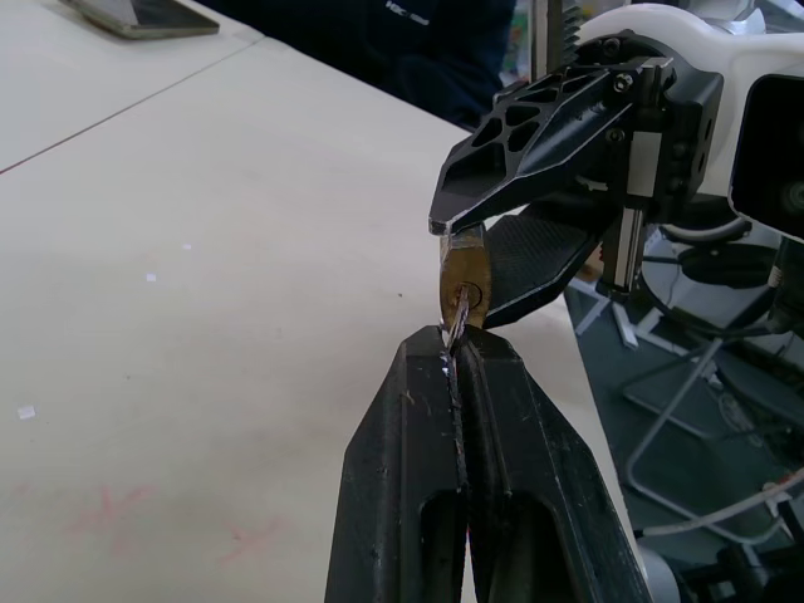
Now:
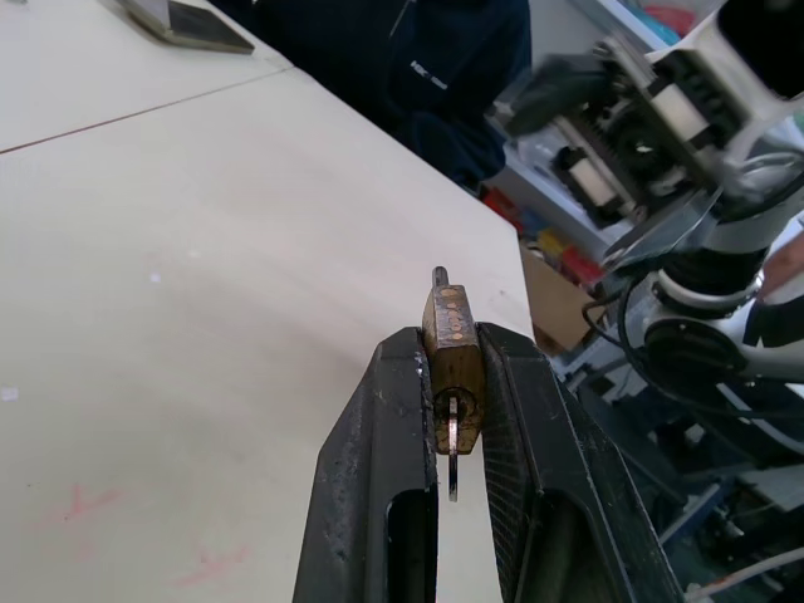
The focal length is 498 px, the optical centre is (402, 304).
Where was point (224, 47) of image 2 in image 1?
[188, 31]
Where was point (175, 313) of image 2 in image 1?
[174, 310]
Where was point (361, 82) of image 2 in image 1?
[338, 37]
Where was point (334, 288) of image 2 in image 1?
[335, 255]
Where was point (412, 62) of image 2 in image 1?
[387, 2]
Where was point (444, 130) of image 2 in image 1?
[433, 69]
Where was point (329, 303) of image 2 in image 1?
[332, 271]
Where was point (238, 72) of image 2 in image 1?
[206, 54]
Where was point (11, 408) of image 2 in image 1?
[27, 430]
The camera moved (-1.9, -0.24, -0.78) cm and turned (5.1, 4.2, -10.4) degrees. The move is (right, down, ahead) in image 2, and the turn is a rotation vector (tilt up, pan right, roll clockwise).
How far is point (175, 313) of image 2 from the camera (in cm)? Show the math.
In image 1: (174, 310)
Lens distortion: small
Without the rotation = (174, 310) rotated by (-5.1, -4.2, 10.4) degrees = (127, 309)
Disparity in x = 127 − 175 = -48 px
Pixels from centre = 127 − 402 = -275 px
Depth = (focal length × move right − pixels from centre × move ahead) ÷ disparity = (498 × (-1.9) − (-275) × (-0.78)) ÷ (-48) = (-946.2 − 214.5) ÷ (-48) = -1160.7 ÷ (-48) = 24.2 cm
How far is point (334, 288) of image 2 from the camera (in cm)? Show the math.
In image 1: (335, 255)
Lens distortion: small
Without the rotation = (335, 255) rotated by (-5.1, -4.2, 10.4) degrees = (304, 284)
Disparity in x = 304 − 334 = -30 px
Pixels from centre = 304 − 402 = -98 px
Depth = (focal length × move right − pixels from centre × move ahead) ÷ disparity = (498 × (-1.9) − (-98) × (-0.78)) ÷ (-30) = (-946.2 − 76.44) ÷ (-30) = -1022.64 ÷ (-30) = 34.1 cm
